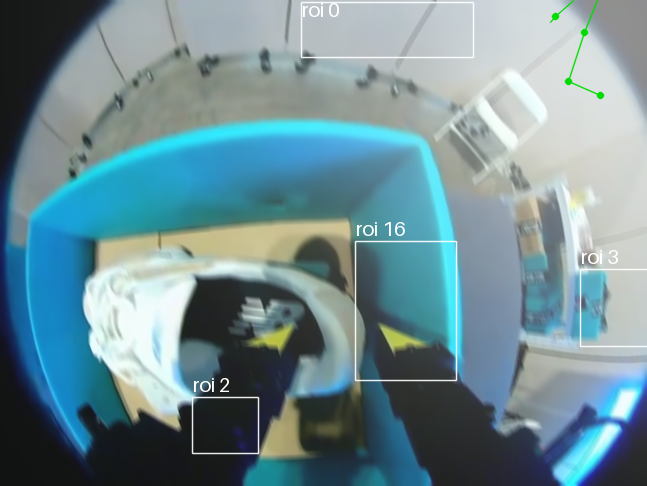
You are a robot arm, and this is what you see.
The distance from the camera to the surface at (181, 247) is eighteen centimetres.
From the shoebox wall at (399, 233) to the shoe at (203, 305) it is fifteen centimetres.
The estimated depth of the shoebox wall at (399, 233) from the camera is twelve centimetres.
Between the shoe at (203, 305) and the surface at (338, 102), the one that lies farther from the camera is the surface at (338, 102).
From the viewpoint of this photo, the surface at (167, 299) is eight centimetres away.
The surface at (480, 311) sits twenty-five centimetres from the camera.
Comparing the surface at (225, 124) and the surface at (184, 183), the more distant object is the surface at (225, 124).
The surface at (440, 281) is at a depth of nine centimetres.
